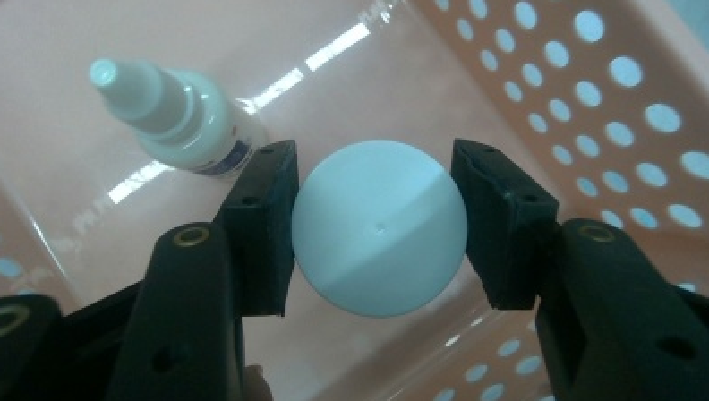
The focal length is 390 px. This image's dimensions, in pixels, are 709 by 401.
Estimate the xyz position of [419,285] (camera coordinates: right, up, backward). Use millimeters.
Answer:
(14, -18, -84)

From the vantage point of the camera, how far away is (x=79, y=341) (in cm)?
6.4

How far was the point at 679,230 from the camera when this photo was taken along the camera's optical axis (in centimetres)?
11.7

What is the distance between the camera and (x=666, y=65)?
0.291 ft

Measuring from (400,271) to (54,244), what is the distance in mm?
163

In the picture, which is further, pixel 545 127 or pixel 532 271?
pixel 545 127

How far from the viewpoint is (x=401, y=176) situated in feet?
0.281

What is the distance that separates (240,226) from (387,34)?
0.416ft

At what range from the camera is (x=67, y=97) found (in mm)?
171

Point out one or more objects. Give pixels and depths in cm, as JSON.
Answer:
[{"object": "pink perforated plastic basket", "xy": [600, 81], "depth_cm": 10.8}, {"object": "pointed cap", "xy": [176, 117], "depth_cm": 10.4}]

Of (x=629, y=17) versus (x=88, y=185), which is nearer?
(x=629, y=17)

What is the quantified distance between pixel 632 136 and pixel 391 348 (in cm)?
11.5

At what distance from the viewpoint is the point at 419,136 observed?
6.57 inches

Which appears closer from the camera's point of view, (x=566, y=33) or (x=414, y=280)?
(x=414, y=280)

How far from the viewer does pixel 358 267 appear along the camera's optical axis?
84mm

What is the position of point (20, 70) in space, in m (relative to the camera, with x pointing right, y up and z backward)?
(-0.150, 0.058, -0.172)

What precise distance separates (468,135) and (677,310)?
119 mm

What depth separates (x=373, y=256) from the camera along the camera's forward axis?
0.084 meters
